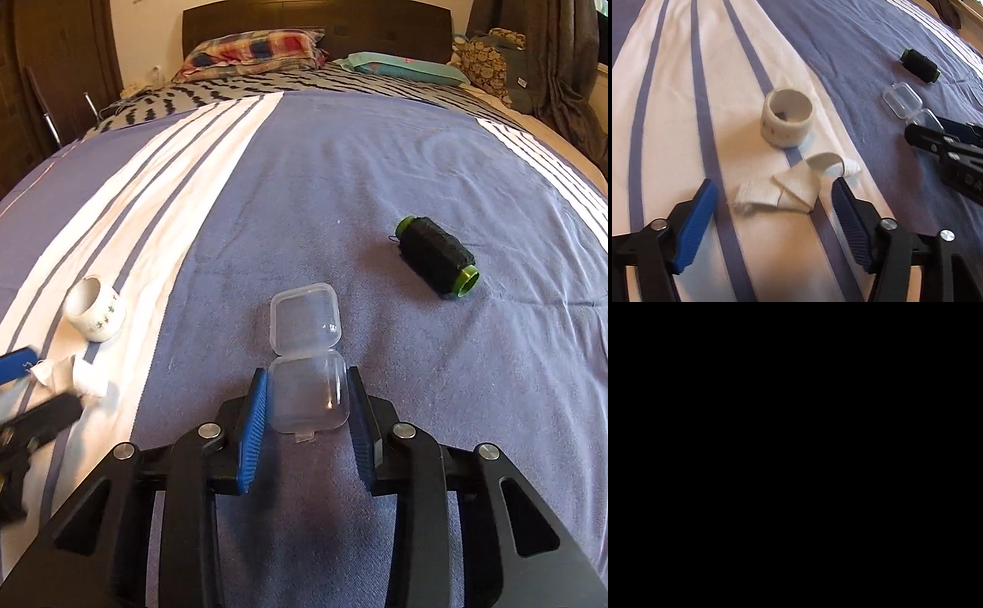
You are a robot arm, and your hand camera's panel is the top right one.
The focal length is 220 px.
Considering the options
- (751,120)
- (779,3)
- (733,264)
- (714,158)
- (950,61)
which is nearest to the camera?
(733,264)

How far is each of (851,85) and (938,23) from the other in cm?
65.4

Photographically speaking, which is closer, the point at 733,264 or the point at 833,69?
the point at 733,264

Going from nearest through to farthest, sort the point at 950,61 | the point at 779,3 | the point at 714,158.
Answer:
1. the point at 714,158
2. the point at 779,3
3. the point at 950,61

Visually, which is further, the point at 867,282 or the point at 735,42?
the point at 735,42

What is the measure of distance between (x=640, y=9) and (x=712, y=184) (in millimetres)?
357

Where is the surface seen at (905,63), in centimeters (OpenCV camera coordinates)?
(13.8, -10.3, 22.9)

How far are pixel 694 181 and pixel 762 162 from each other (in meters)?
0.04

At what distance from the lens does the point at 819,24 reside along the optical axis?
255 millimetres

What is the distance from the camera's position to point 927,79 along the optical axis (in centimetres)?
22.3

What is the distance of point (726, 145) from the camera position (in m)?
0.14

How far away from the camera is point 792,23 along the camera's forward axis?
24.2cm

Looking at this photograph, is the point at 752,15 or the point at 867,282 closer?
the point at 867,282

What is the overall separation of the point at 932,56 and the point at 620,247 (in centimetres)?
45.9

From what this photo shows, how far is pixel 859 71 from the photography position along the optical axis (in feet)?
0.69

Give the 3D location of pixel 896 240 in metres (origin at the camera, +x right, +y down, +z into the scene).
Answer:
(0.037, 0.033, 0.069)

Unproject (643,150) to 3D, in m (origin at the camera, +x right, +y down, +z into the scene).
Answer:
(-0.103, 0.002, 0.119)

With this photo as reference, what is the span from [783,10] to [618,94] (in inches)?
9.69

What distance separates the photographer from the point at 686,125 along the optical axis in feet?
0.45

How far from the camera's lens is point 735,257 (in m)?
0.10

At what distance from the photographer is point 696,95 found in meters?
0.15

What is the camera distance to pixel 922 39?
35.3 cm

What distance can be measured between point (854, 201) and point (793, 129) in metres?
0.05
